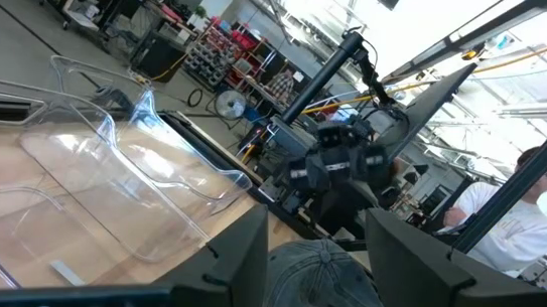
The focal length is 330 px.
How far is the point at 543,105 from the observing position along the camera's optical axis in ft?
10.35

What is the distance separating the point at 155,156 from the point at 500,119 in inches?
172.18

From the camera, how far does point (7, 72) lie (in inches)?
85.76

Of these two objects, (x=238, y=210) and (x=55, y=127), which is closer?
(x=55, y=127)

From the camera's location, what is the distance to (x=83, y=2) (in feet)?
12.01

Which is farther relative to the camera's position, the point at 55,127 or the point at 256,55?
the point at 256,55

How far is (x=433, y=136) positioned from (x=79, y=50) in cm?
416.5

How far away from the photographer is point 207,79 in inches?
182.36

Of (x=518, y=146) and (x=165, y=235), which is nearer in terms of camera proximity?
(x=165, y=235)

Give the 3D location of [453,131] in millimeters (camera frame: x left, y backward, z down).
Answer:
(-2343, -4102, -286)

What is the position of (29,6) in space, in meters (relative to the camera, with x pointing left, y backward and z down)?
(2.449, -3.449, -1.477)

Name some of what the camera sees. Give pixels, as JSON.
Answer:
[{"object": "person", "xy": [516, 211]}]

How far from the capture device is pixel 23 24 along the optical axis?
116.89 inches

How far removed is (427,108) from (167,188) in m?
0.88

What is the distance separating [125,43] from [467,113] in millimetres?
4214

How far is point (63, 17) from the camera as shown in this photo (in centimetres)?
358.7

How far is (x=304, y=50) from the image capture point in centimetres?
461.6

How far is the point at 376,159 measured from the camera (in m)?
0.59
